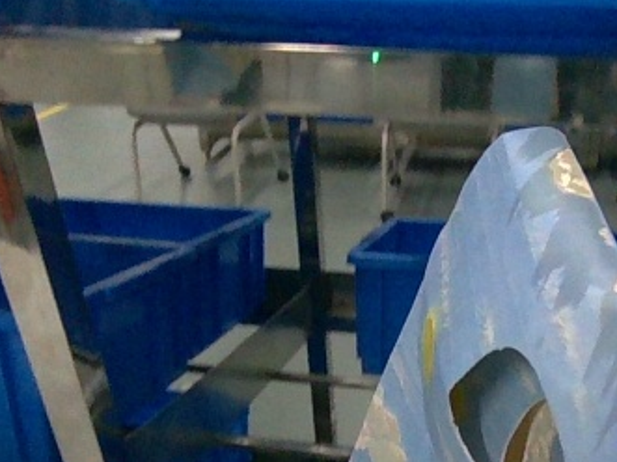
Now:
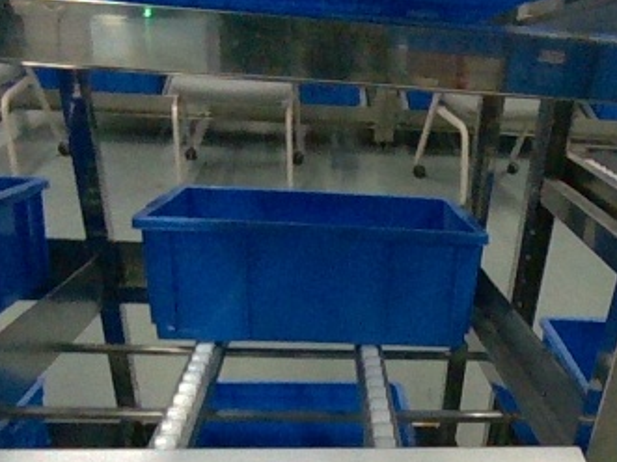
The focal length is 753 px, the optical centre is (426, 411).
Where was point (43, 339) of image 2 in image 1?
[255, 367]
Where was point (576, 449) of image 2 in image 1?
out of view
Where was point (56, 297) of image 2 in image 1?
[271, 325]
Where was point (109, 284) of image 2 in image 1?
[317, 312]
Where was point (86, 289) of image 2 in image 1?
[297, 317]
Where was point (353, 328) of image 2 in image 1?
hidden
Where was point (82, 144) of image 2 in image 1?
[305, 178]
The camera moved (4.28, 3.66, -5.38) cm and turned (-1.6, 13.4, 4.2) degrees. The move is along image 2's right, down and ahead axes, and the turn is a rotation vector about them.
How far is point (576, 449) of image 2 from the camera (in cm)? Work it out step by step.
Same point in image 1: out of view, so can't triangulate
Depth by eye ~ 68.1 cm
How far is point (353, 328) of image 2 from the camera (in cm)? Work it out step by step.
Same point in image 1: hidden, so can't triangulate
Depth by eye ~ 106.3 cm
